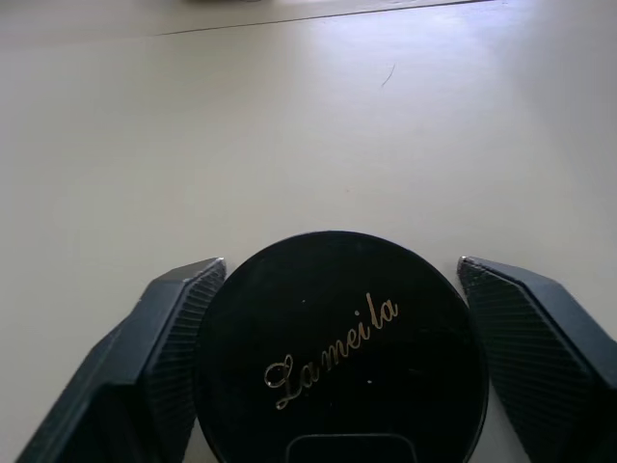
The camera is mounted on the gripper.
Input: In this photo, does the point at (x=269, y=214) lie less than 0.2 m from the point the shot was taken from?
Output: yes
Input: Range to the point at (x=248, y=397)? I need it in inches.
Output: 2.6
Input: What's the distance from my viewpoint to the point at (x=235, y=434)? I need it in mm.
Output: 63
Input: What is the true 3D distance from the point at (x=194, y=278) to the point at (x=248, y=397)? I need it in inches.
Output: 1.2
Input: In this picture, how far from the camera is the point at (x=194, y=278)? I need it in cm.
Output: 8.3
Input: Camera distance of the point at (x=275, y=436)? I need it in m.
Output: 0.063
